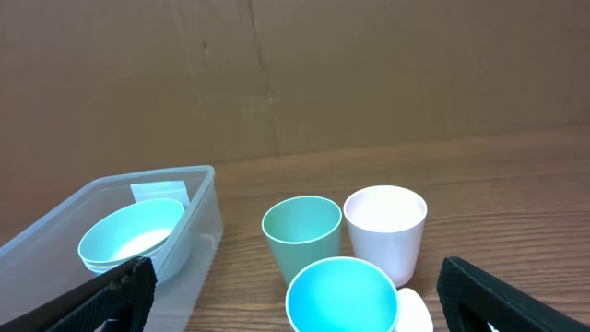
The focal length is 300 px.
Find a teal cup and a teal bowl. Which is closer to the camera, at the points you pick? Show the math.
Teal cup: at (301, 220), depth ≈ 33.1 cm
Teal bowl: at (341, 300), depth ≈ 24.2 cm
Comparison: 24.2 < 33.1
Closer to the camera: teal bowl
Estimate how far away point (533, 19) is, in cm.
48.8
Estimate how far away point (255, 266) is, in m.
0.36
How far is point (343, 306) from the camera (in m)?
0.24
